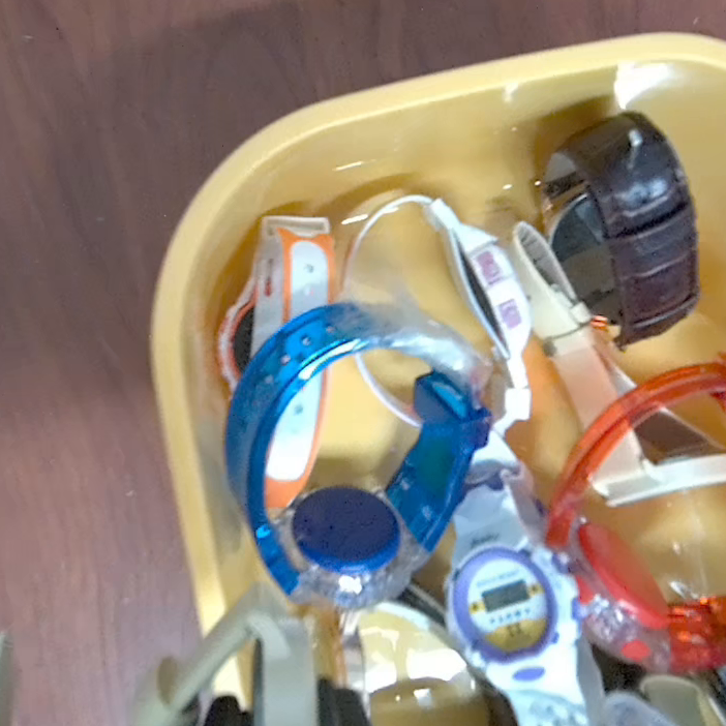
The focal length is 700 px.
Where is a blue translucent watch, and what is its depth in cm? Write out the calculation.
Pixel: (348, 543)
Endpoints: (231, 404), (457, 502)
Size in pixels = √((457 − 231)² + (502 − 404)²) = 246 px
Actual size ≈ 6.7 cm
Distance from the camera = focal length × actual size ÷ size in pixels = 700 × 6.7 ÷ 246 = 19.1 cm
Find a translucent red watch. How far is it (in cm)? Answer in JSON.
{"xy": [706, 633], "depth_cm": 18.1}
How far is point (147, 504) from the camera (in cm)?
21.2
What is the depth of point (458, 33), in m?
0.219
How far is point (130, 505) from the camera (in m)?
0.211
